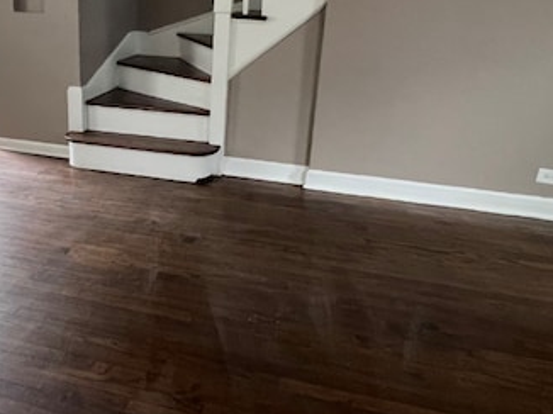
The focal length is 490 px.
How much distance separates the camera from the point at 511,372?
1960 mm

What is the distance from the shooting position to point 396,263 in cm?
252

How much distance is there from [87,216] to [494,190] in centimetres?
231

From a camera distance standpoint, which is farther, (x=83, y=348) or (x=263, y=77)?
(x=263, y=77)

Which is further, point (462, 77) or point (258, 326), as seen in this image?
point (462, 77)

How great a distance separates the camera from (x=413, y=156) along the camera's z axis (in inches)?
123

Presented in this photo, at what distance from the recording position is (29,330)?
173cm

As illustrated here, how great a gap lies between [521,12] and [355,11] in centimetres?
82

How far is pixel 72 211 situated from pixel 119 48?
167cm

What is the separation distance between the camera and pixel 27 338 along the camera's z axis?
66.5 inches

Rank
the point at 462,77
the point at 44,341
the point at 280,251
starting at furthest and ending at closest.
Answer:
the point at 462,77
the point at 280,251
the point at 44,341

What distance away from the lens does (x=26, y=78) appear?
3.16m

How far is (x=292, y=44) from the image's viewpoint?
299 centimetres

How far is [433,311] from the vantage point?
7.28 ft

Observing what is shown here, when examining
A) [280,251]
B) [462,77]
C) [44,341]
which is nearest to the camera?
[44,341]

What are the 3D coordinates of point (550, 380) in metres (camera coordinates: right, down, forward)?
(0.86, 0.54, 1.95)

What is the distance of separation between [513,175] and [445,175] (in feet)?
1.12

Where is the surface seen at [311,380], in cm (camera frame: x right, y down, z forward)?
(9, 54, 176)

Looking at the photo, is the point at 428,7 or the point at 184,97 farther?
the point at 184,97

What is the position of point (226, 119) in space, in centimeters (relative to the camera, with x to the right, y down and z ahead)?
(-33, -57, 319)

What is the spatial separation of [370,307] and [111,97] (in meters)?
2.33

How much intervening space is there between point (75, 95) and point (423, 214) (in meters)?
2.31

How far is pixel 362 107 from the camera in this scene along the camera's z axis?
9.95 feet
